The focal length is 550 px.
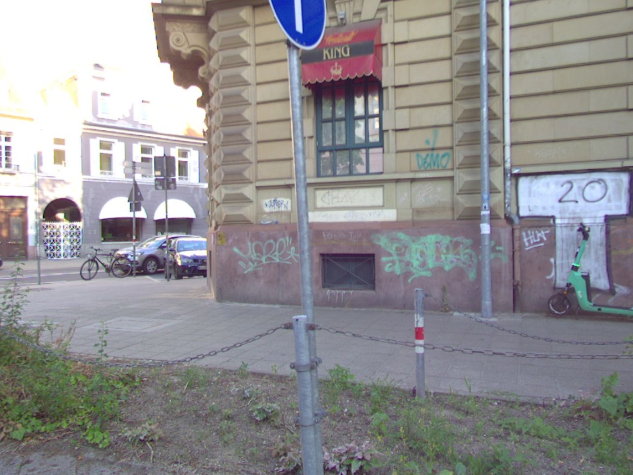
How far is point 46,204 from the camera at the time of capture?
106 ft

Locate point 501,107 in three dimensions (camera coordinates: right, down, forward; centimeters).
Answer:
(255, -175, 777)

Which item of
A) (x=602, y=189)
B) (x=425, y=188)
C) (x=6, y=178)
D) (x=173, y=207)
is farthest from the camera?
(x=173, y=207)

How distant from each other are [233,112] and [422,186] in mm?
3333

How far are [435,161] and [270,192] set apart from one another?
2.71m

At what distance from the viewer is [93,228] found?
3447 centimetres

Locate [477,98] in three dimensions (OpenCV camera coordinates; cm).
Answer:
(225, -188, 784)

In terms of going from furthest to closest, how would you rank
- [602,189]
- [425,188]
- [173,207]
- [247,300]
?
[173,207] → [247,300] → [425,188] → [602,189]

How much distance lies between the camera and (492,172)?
769 cm

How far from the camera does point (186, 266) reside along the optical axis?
16985 mm

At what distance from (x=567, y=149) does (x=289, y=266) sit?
14.2 ft

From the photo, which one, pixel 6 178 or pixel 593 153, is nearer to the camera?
pixel 593 153

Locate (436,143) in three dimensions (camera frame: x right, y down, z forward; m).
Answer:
(1.75, -1.34, 8.19)

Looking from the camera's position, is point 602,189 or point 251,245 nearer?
point 602,189

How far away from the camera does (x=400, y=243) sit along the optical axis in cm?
824

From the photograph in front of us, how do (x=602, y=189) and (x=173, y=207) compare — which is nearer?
(x=602, y=189)

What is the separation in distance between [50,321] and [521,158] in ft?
23.6

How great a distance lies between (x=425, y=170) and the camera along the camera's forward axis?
27.2ft

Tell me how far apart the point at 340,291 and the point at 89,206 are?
29.7m

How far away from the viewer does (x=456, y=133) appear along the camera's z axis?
8.01 meters

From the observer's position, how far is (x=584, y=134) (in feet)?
24.7

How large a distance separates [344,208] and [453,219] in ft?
5.42

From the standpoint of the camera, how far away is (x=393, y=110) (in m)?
8.35
